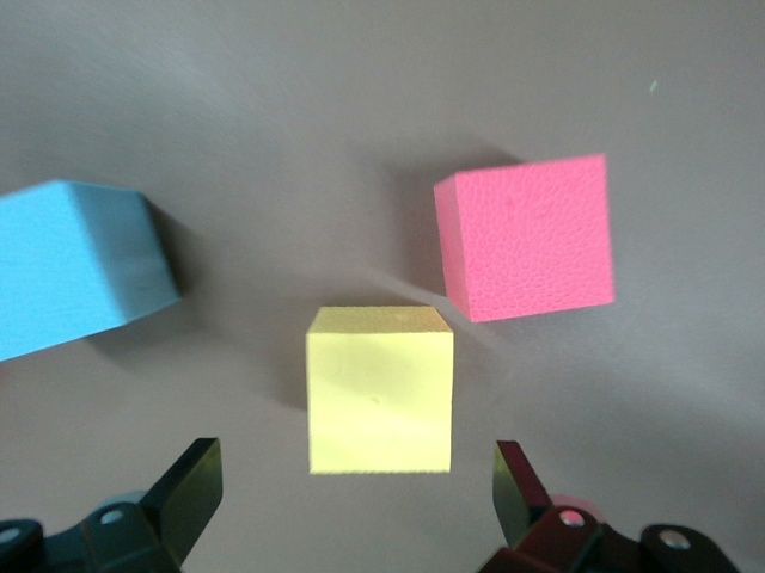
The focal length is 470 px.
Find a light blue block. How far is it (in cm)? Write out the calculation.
Location: (84, 265)
Endpoints: (47, 183), (91, 333)
Size in pixels = √((91 − 47)² + (333 − 183)²) = 156 px
Physical size ≈ 6.1 cm
Depth = focal length × physical size / size in pixels = 470 × 6.1 / 156 = 18.4 cm
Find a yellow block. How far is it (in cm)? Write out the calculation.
Location: (380, 361)
Endpoints: (308, 390), (451, 390)
Size in pixels = 451 − 308 = 143 px
Physical size ≈ 5.9 cm
Depth = focal length × physical size / size in pixels = 470 × 5.9 / 143 = 19.4 cm
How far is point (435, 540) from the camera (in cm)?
27.4
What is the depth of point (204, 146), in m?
0.235
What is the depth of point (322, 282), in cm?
24.8
